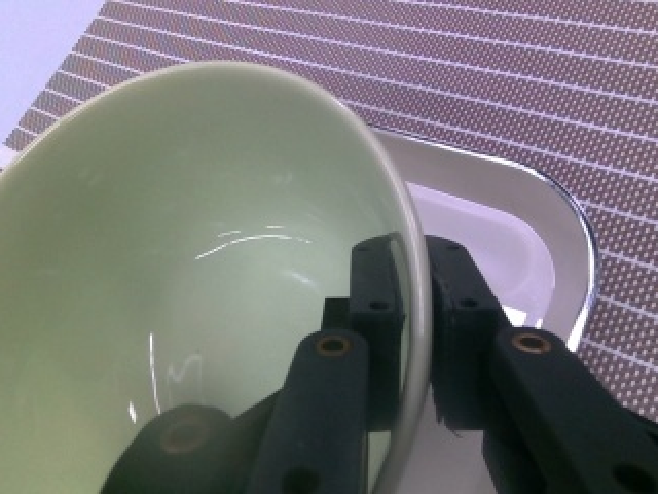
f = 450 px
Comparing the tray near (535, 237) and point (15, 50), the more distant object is point (15, 50).
